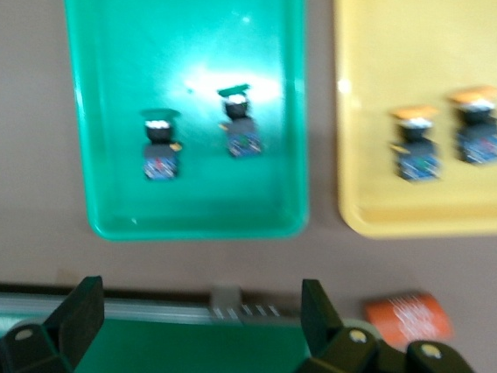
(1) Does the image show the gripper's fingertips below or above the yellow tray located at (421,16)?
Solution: below
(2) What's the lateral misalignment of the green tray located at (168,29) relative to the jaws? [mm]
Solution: left 54 mm
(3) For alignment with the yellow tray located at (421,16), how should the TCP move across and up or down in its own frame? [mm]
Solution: right 221 mm; up 195 mm
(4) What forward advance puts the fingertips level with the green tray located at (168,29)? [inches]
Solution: 9.4 in
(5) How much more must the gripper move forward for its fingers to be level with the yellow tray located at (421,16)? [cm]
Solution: 21.9 cm
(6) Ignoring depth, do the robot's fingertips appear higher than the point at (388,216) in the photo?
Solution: no
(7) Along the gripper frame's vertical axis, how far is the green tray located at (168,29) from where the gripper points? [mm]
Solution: up 185 mm
